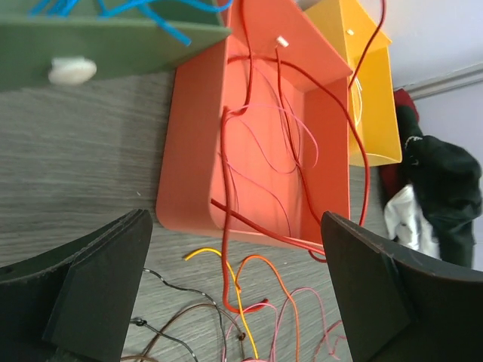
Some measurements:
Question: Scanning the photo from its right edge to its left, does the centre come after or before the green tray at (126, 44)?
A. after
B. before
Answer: B.

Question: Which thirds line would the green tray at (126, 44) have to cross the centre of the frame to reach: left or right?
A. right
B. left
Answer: A.

